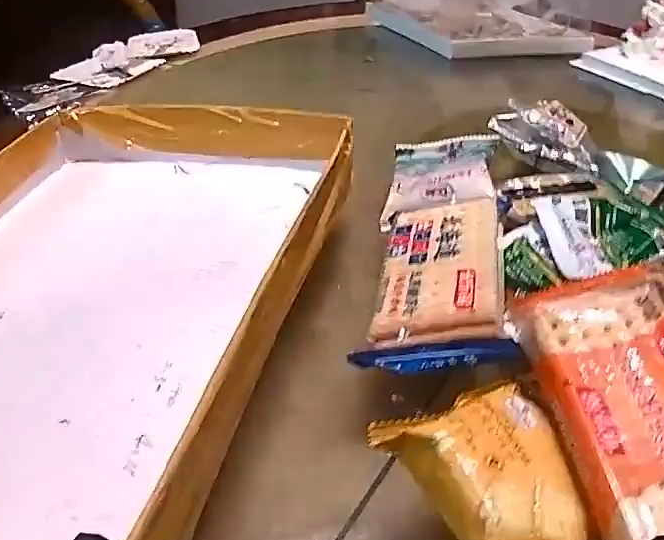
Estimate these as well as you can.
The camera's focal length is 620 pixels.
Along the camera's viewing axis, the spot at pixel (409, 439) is 0.18 m out.
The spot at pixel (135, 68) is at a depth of 0.66 m.
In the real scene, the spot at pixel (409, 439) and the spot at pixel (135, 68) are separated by 0.61 m, point to point.
